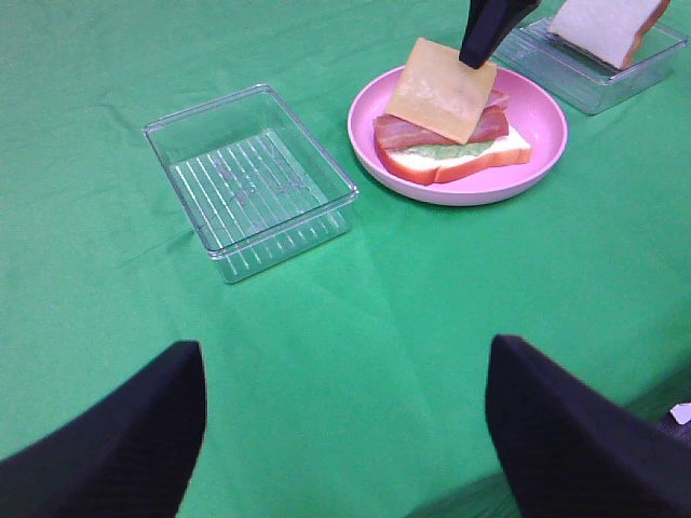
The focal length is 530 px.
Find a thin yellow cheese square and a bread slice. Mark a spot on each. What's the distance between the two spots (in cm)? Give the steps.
Thin yellow cheese square: pixel (439, 96), depth ~ 51.4 cm
Bread slice: pixel (510, 150), depth ~ 50.6 cm
Difference across the image ~ 8.4 cm
Depth difference = 51.4 - 50.6 = 0.8 cm
Straight-line distance = sqrt(difference across the image**2 + depth difference**2) = sqrt(8.4**2 + 0.8**2) = 8.4 cm
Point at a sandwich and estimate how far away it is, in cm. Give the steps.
Position in the image: (443, 130)
Opposite edges: (389, 100), (530, 149)
Apparent size = sqrt((530 - 389)**2 + (149 - 100)**2) = 149 px
Real size ~ 14.3 cm
Distance from the camera = focal length * real size / apparent size = 530 * 14.3 / 149 = 50.9 cm
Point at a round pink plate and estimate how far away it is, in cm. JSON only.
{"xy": [533, 112], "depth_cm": 55.0}
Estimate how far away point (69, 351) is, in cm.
40.9
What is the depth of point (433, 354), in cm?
39.4
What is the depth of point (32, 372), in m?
0.398
